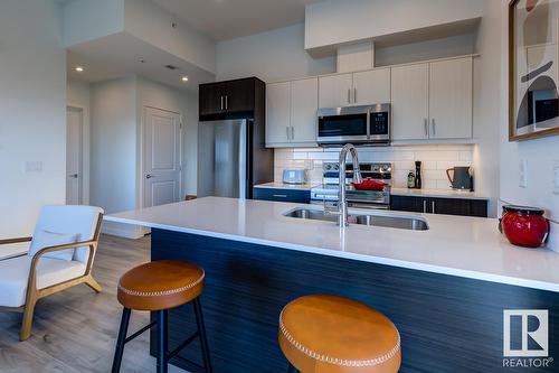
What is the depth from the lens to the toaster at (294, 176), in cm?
382.8
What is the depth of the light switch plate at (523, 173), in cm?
133.1
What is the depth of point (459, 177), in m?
3.006
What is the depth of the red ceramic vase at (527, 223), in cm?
106.4
